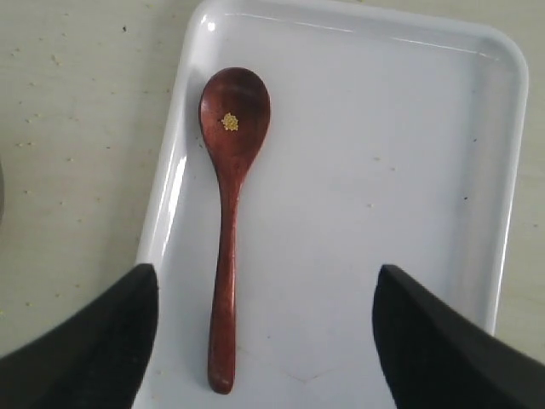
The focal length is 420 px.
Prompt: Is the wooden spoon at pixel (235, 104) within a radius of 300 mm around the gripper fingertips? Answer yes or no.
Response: Yes

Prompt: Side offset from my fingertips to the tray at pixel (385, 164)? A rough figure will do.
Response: 7 cm to the right to line up with the tray at pixel (385, 164).

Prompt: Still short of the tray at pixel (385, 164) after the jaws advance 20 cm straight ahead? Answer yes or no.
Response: No

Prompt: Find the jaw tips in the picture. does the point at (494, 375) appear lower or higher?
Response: In the picture, the point at (494, 375) appears lower than the jaw tips.

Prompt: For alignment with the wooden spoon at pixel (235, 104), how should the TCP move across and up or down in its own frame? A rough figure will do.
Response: To center the wooden spoon at pixel (235, 104) on the tool axis, the gripper moves 2 cm to the left and 3 cm up.

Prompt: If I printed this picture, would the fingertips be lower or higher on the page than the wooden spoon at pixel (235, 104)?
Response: In the picture, the fingertips appear lower than the wooden spoon at pixel (235, 104).

